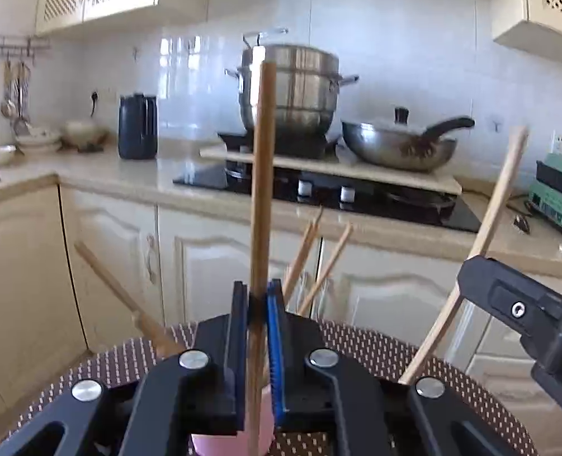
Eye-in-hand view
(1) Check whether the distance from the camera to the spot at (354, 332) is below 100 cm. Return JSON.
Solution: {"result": true}
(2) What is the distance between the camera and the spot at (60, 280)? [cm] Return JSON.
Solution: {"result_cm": 97}
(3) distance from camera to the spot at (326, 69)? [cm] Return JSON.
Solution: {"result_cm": 82}
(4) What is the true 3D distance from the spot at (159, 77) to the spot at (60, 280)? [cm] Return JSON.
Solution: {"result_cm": 93}
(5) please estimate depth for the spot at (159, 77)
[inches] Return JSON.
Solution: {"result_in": 52}
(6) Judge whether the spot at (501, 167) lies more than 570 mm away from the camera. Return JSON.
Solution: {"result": true}
